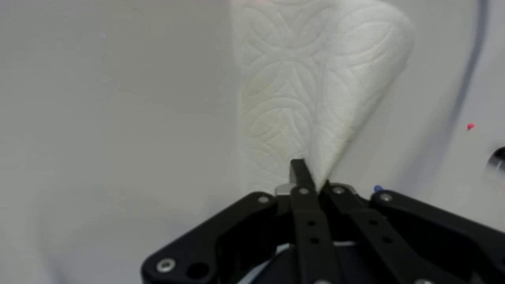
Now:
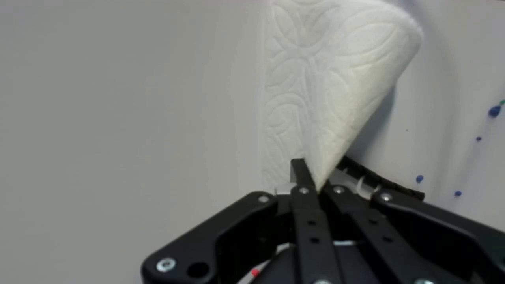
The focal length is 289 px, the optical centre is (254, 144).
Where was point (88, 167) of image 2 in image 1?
hidden
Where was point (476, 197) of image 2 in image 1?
out of view
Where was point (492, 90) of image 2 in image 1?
out of view
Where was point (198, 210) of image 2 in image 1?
hidden
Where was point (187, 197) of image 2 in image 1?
hidden
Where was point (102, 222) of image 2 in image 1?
hidden
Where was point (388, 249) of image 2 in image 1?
on the gripper
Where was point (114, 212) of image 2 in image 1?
hidden
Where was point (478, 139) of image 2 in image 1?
out of view
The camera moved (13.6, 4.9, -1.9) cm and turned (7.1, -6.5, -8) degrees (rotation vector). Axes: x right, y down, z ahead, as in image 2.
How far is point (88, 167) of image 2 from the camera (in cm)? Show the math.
Same point in image 1: hidden, so can't triangulate
Depth by eye ≈ 21.6 cm
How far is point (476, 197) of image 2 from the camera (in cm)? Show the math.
Same point in image 1: out of view, so can't triangulate
Depth by eye ≈ 21.6 cm
